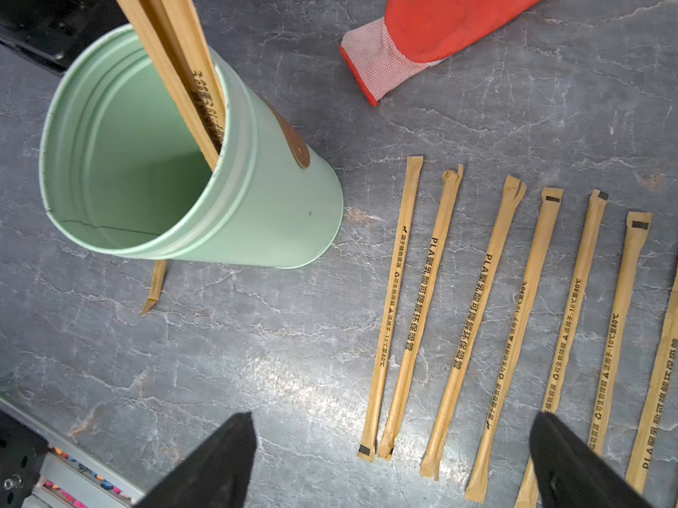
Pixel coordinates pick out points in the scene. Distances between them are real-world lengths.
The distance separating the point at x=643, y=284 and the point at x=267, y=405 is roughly 32.0 cm.
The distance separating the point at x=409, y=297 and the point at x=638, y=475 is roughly 20.2 cm.
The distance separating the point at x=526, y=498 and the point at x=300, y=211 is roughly 25.8 cm.
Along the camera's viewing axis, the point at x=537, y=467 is 8.8 cm out.
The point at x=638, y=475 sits 20.3 cm from the camera.
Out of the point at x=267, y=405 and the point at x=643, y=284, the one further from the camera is the point at x=267, y=405.
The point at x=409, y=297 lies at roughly 26.8 cm from the camera.
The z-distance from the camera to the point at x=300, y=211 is 22.1 cm.
